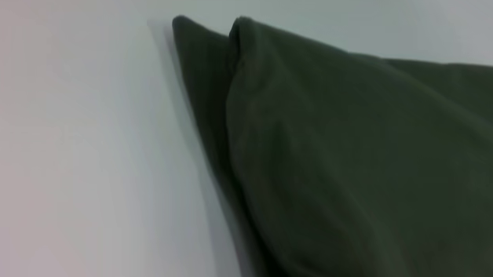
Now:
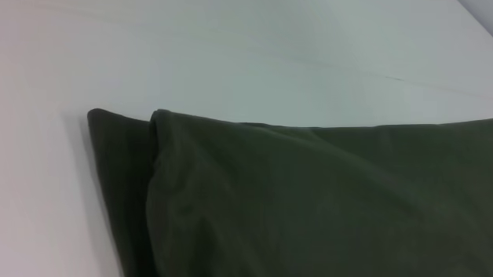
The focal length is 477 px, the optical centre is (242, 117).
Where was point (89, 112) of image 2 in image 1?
[174, 19]
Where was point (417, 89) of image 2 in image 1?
[490, 33]
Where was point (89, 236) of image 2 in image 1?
[177, 125]
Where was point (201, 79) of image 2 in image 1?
[274, 3]
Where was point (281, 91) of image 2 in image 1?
[352, 22]
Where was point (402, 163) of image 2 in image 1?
[473, 99]
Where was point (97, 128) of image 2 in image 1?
[182, 34]
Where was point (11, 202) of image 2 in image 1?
[109, 89]
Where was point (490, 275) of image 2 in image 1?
out of view
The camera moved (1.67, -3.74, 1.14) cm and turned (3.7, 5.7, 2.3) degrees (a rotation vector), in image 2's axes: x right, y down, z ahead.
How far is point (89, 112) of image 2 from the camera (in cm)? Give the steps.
In image 1: (174, 19)
Lens distortion: small
Corrected for the turn = (174, 19) rotated by (-3.7, -5.7, -2.3) degrees = (122, 53)
Parallax in y = 53 - 112 = -59 px
Pixels from centre = 53 - 117 = -64 px
Depth = (focal length * move down - pixels from centre * move ahead) / parallax = (477 * (-3.74) - (-64) * 1.14) / (-59) = (-1783.98 - (-72.96)) / (-59) = -1711.02 / (-59) = 29.0 cm
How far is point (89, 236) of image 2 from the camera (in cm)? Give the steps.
In image 1: (177, 125)
Lens distortion: small
Corrected for the turn = (177, 125) rotated by (-3.7, -5.7, -2.3) degrees = (129, 160)
Parallax in y = 160 - 236 = -76 px
Pixels from centre = 160 - 117 = 43 px
Depth = (focal length * move down - pixels from centre * move ahead) / parallax = (477 * (-3.74) - 43 * 1.14) / (-76) = (-1783.98 - 49.02) / (-76) = -1833 / (-76) = 24.1 cm
